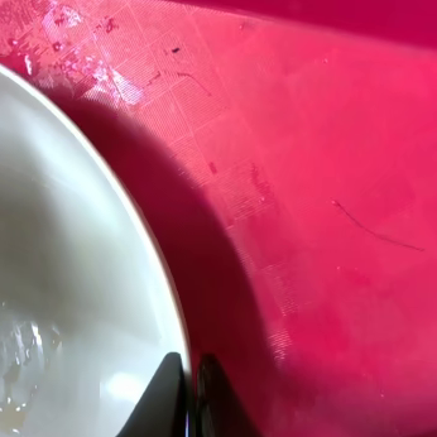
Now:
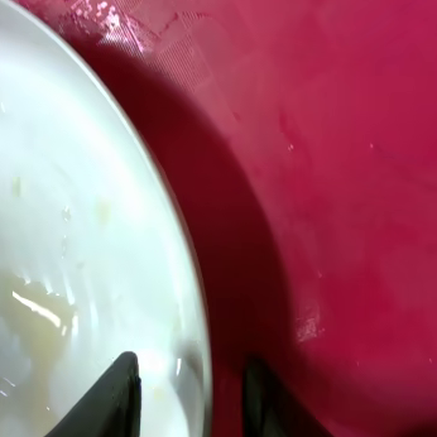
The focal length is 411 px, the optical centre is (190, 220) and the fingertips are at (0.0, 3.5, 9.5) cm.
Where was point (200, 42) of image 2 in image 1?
[180, 99]
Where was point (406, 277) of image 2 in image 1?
[364, 316]
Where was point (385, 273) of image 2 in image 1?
[346, 312]
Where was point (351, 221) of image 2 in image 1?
[316, 266]
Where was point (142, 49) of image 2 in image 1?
[125, 102]
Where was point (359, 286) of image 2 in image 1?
[322, 322]
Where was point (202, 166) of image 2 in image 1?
[179, 211]
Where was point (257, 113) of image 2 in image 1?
[231, 166]
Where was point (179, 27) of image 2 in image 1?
[161, 84]
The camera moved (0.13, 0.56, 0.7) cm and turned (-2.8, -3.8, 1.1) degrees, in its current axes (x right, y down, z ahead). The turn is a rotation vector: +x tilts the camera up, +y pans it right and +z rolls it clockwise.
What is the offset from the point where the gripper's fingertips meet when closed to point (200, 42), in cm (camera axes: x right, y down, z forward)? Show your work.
Match in image 1: (180, 99)
Lens distortion: small
Without the rotation = (180, 99) rotated by (2.8, 3.8, -1.1) degrees = (205, 77)
Disparity in y = 77 - 42 = 35 px
Pixels from centre = 77 - 220 = -143 px
Depth = (focal length × move down - pixels from centre × move ahead) / disparity = (411 × 0.56 - (-143) × 0.7) / 35 = (230.16 - (-100.1)) / 35 = 330.26 / 35 = 9.4 cm
Right of the camera = (x - centre x) × depth / focal length = (200 - 190) × 9.4 / 411 = 0.2 cm
Down from the camera = (y - centre y) × depth / focal length = (42 - 220) × 9.4 / 411 = -4.1 cm
From the fingertips = (right, down, depth) - fingertips = (0.2, -4.1, 9.4) - (0.0, 3.5, 9.5) = (0.2, -7.6, -0.1) cm
Would closing now pinch that exact spot? no
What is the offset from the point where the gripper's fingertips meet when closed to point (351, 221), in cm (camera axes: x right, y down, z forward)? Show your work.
Match in image 1: (316, 266)
Lens distortion: small
Without the rotation = (316, 266) rotated by (2.8, 3.8, -1.1) degrees = (347, 244)
Disparity in y = 244 - 221 = 23 px
Pixels from centre = 244 - 220 = 24 px
Depth = (focal length × move down - pixels from centre × move ahead) / disparity = (411 × 0.56 - 24 × 0.7) / 23 = (230.16 - 16.8) / 23 = 213.36 / 23 = 9.3 cm
Right of the camera = (x - centre x) × depth / focal length = (351 - 190) × 9.3 / 411 = 3.6 cm
Down from the camera = (y - centre y) × depth / focal length = (221 - 220) × 9.3 / 411 = 0.0 cm
From the fingertips = (right, down, depth) - fingertips = (3.6, 0.0, 9.3) - (0.0, 3.5, 9.5) = (3.6, -3.5, -0.2) cm
Would closing now pinch that exact spot? no
